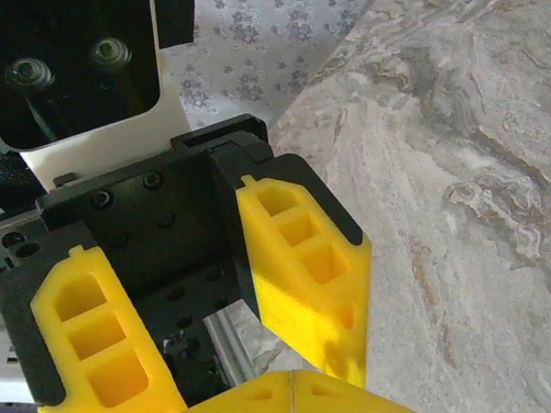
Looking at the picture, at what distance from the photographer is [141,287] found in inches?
5.70

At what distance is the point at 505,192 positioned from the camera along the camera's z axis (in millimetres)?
357

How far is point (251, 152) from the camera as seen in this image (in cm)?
14.3

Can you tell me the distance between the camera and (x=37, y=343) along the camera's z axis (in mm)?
95

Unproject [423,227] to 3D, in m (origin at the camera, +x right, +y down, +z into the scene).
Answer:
(0.139, 0.020, 0.396)

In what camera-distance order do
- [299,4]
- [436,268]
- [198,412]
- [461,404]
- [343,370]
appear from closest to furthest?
[198,412] → [343,370] → [461,404] → [436,268] → [299,4]

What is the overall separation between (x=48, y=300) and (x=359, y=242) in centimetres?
8.0

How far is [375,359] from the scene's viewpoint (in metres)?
0.372

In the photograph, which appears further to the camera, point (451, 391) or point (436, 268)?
point (436, 268)

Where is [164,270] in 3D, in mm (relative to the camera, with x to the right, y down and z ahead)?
(-38, 22, 147)

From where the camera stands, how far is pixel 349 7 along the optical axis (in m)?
0.652

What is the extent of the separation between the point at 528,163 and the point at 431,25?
0.228 m

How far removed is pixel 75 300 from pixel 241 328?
1.340ft

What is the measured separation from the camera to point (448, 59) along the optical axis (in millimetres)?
462

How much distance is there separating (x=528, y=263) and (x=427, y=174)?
0.430 feet

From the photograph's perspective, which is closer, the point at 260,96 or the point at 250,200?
the point at 250,200

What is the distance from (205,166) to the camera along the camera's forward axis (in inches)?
5.60

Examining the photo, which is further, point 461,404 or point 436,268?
point 436,268

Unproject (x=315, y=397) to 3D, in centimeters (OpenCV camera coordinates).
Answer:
(0.7, 3.5, 7.6)

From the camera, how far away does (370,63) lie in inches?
21.50

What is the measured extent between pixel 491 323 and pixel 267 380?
29.7 centimetres

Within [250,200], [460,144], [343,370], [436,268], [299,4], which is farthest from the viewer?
[299,4]

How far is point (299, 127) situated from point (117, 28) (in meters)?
0.487
